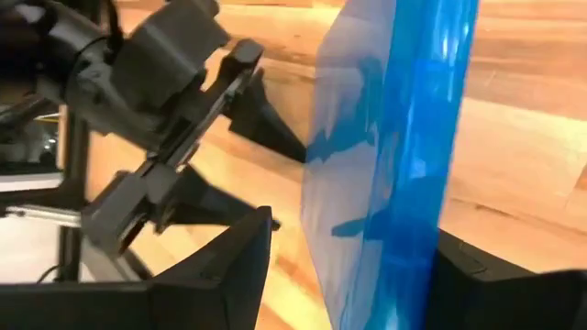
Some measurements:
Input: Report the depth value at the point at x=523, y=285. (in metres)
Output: 0.047 metres
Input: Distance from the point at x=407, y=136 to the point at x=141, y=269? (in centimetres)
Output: 48.8 centimetres
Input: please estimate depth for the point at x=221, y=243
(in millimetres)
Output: 74 millimetres
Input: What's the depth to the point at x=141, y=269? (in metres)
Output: 0.443 metres
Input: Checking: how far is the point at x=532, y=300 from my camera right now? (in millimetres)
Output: 44 millimetres
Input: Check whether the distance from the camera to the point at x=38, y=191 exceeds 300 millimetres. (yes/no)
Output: Yes
